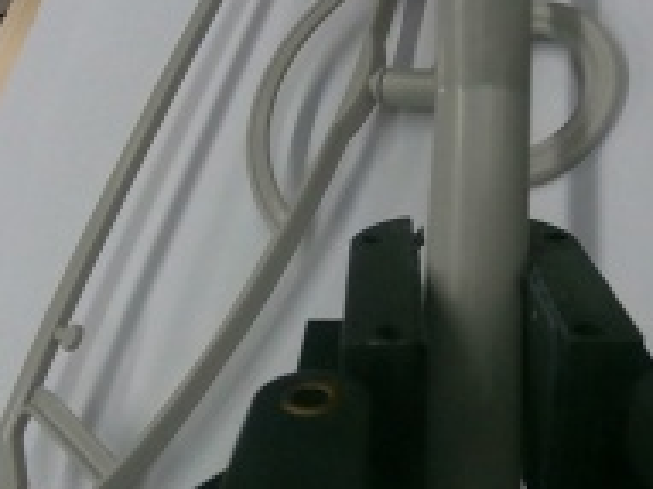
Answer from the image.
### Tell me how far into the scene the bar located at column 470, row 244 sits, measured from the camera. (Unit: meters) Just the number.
0.094

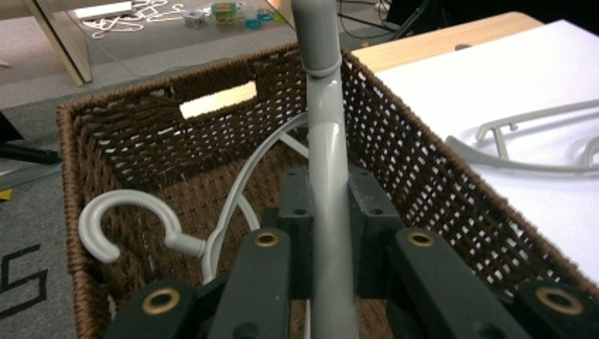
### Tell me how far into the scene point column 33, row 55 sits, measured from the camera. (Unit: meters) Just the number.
1.557

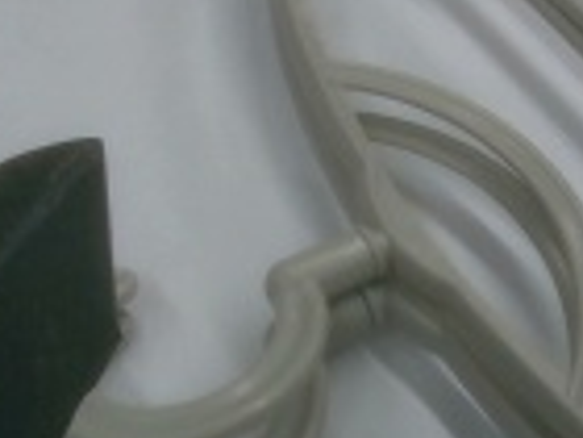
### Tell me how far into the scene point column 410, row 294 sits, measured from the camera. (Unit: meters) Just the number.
0.215

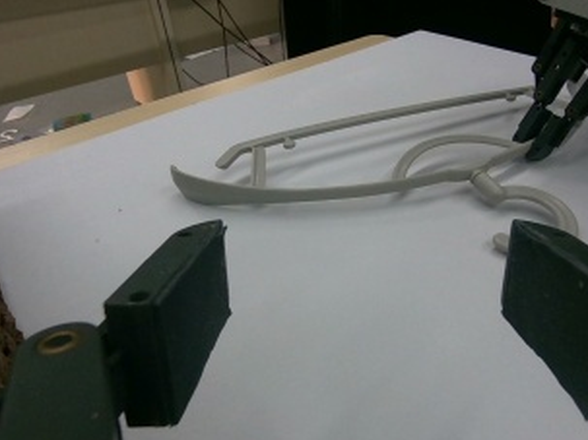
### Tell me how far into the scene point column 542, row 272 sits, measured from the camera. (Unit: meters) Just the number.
0.085

